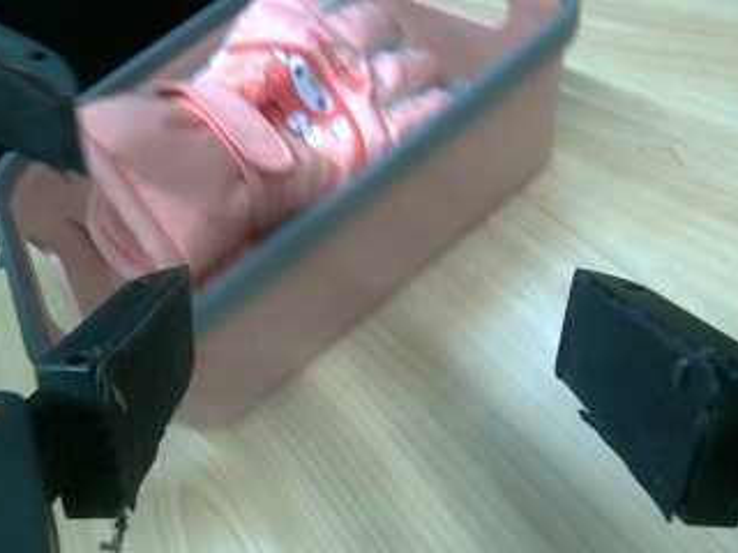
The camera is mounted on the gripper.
Of the surface at <520, 346> and the surface at <114, 183>, the camera is farther from the surface at <520, 346>.
From the viewpoint of this photo, the surface at <360, 84> is 217 millimetres away.
Out of the pink garment near <220, 127> and the surface at <582, 35>, the one further from the camera is the surface at <582, 35>.
The camera is separated from the surface at <660, 489> by 76 millimetres.
In this image, the depth of the surface at <485, 86> is roughly 191 millimetres.
